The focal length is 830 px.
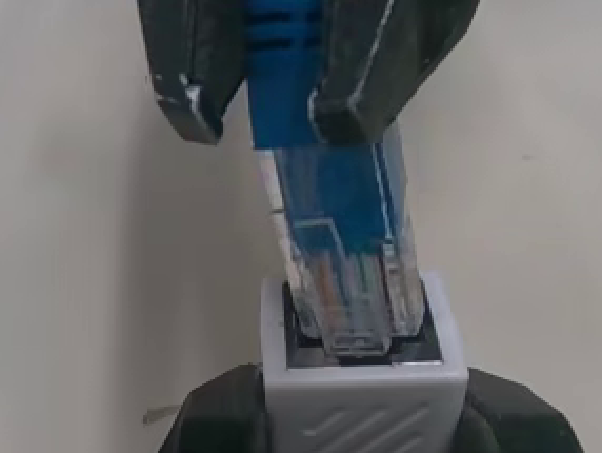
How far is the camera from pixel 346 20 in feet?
0.215

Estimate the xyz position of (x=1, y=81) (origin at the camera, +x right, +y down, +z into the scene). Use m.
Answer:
(-0.067, -0.032, 0.188)

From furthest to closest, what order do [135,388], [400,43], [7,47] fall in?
1. [7,47]
2. [135,388]
3. [400,43]

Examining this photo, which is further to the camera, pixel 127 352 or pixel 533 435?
pixel 127 352

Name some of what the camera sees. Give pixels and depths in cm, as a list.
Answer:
- white coupler (363, 439): 8.1 cm
- plug (342, 253): 7.6 cm

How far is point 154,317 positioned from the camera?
0.133 metres

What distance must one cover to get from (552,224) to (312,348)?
0.269 ft

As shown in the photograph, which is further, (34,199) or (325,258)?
(34,199)

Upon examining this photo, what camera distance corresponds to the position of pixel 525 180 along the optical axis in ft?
0.530

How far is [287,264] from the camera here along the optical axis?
0.078 m

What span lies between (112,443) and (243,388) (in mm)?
40

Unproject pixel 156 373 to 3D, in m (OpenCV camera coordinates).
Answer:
(-0.022, 0.022, 0.124)

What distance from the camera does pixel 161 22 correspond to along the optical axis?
0.068 meters

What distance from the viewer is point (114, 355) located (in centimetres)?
12.7

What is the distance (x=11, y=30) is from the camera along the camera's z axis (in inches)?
8.07

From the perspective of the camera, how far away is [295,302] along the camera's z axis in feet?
0.267

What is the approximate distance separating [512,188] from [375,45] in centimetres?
10.1
